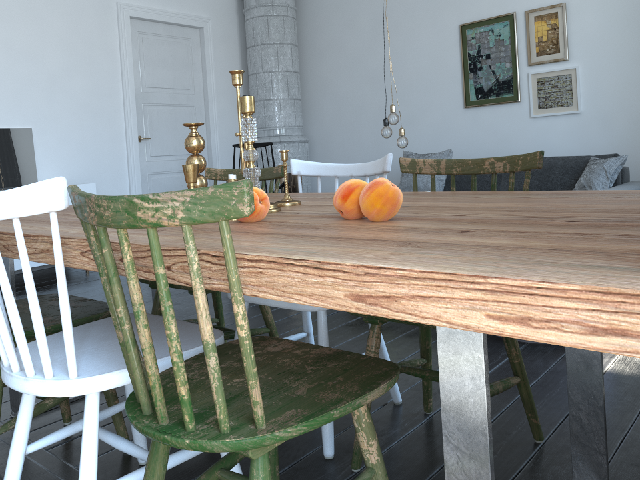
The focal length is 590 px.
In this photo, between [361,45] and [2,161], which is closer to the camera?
[2,161]

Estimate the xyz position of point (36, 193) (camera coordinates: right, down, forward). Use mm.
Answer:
(-522, -87, 1083)

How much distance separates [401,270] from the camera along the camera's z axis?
684 mm

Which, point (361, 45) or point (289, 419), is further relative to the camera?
point (361, 45)

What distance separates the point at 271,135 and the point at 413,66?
177cm

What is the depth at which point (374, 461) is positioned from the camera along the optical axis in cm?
118

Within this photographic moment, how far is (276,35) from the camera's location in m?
6.41

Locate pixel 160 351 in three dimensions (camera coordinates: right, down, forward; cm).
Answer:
(-35, 24, 134)

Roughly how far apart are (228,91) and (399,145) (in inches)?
140

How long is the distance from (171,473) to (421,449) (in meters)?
0.70

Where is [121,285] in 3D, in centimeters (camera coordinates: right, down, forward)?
(-32, 7, 97)

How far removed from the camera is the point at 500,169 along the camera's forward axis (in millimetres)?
1715

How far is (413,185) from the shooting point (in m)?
1.87

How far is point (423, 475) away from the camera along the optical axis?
5.31ft

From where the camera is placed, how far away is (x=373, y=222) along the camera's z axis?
1.17 metres

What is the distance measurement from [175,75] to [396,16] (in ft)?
8.05

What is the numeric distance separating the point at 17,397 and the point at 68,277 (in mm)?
2810

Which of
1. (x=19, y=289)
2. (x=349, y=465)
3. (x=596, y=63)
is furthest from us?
(x=596, y=63)

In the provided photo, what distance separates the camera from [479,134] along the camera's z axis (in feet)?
18.3

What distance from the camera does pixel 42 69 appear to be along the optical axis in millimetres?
5079

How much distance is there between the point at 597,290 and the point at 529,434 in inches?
54.9

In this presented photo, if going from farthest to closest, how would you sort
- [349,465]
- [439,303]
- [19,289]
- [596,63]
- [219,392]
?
[596,63], [19,289], [349,465], [219,392], [439,303]
